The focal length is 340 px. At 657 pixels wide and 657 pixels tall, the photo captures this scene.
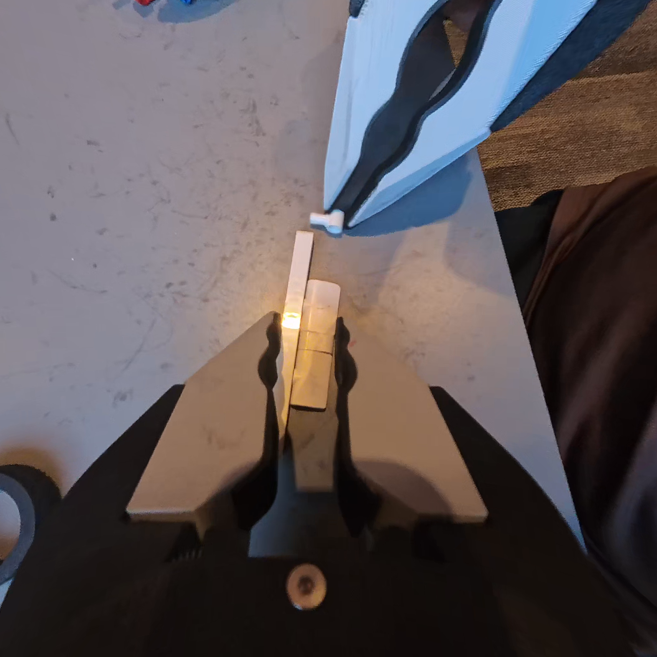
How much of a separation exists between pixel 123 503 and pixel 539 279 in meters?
0.299

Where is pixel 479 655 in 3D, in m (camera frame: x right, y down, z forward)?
(0.019, 0.042, 0.042)

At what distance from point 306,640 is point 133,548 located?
33 millimetres

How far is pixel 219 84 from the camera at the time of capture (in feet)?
0.594

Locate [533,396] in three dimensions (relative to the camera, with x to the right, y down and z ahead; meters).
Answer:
(0.092, 0.031, 0.156)

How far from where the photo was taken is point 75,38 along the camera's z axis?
18.0 cm

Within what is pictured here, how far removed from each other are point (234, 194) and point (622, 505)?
263mm

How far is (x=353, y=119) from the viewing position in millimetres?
134

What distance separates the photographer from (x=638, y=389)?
184mm

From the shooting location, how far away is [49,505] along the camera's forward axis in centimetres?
12.0

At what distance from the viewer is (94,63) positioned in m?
0.178

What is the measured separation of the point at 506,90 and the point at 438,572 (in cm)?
15.1

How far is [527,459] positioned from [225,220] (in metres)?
0.176

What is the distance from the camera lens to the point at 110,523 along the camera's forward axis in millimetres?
57

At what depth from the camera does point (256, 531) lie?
0.433 ft

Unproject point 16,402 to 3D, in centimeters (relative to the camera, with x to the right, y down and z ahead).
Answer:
(-13.5, 3.2, 13.5)

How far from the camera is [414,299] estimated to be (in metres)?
0.162
